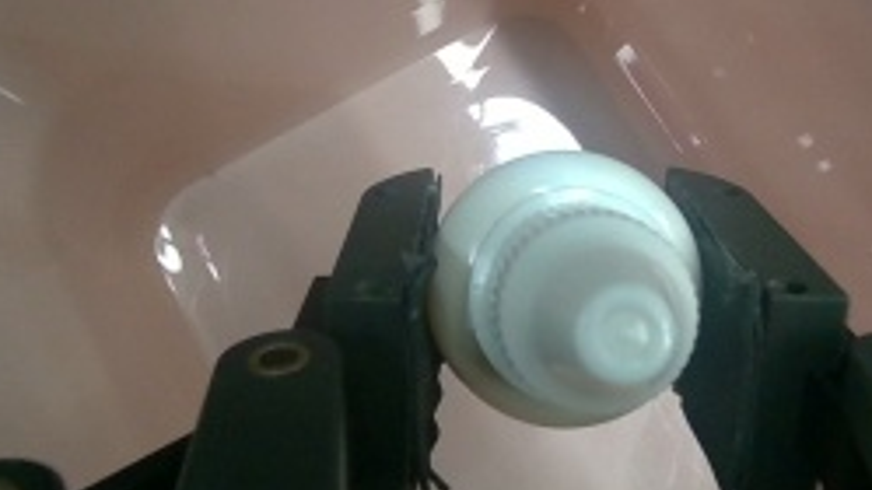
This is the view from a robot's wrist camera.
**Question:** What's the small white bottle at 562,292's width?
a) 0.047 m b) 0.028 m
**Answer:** b) 0.028 m

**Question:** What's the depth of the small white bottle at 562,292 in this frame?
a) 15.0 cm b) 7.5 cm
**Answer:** b) 7.5 cm

